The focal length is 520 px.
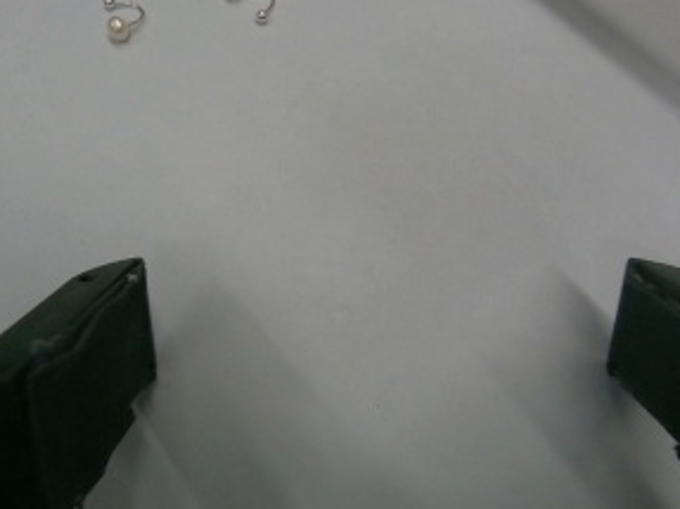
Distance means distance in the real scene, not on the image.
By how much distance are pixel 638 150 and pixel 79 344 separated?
0.13 metres

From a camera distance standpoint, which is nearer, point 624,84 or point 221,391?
point 221,391

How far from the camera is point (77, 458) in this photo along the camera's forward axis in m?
0.07

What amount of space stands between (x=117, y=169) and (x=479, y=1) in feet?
0.35

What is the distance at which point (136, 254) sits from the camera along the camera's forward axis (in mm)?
114

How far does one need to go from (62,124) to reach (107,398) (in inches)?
3.18

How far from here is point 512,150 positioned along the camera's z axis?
0.12 meters

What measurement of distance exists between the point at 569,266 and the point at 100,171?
11.1cm

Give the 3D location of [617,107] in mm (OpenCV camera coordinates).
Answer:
(70, -37, 130)

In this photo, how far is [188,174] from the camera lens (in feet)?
0.40

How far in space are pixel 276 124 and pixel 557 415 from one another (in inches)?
3.58

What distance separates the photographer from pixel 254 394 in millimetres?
105

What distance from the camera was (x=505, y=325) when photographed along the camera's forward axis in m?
0.11

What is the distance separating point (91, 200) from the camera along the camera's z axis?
11.8cm

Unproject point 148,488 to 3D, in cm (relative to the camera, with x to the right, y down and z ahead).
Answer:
(-3.7, 4.5, 9.8)

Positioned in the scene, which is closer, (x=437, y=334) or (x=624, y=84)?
(x=437, y=334)

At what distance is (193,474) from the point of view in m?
0.10

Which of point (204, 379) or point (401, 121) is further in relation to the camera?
point (401, 121)

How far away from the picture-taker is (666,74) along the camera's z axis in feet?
0.44

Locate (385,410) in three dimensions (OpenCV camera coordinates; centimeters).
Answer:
(0.9, 3.2, 10.4)

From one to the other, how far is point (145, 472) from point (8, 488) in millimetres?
42
